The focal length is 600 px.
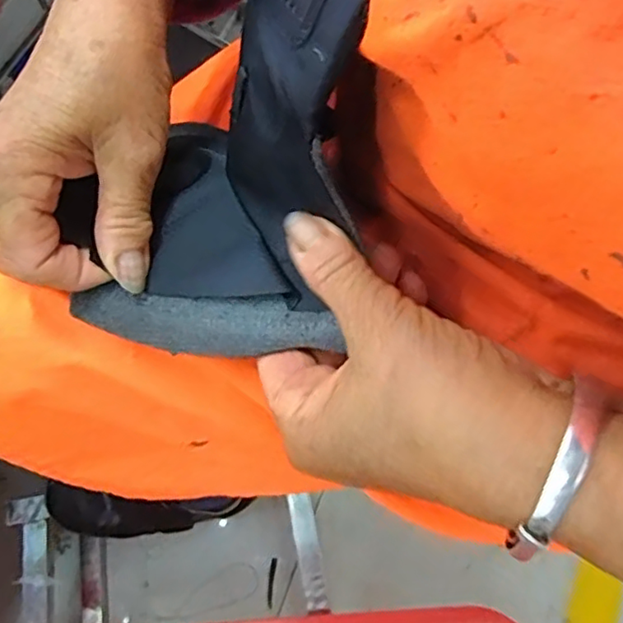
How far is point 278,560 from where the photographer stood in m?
0.88

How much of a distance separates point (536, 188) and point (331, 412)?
0.301 feet

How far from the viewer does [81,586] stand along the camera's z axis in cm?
84.1

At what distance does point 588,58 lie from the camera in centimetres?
11.0

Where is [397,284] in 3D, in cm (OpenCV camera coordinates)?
(3.2, -1.2, 23.1)

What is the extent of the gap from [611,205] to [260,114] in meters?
0.13

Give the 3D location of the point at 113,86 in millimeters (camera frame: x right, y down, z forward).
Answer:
(-71, -81, 200)

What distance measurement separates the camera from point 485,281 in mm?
238

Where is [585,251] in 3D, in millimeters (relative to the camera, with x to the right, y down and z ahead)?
(64, -15, 144)

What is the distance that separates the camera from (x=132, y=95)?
0.671 ft

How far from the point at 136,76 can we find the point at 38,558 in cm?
61.1

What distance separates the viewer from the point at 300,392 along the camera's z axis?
8.08 inches

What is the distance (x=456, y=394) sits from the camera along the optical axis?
16.6cm

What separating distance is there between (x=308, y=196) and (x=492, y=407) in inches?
3.83

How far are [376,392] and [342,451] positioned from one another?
2.2 cm

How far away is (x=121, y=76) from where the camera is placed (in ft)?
0.66

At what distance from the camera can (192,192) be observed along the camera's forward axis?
0.829 feet

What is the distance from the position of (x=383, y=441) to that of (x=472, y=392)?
31mm
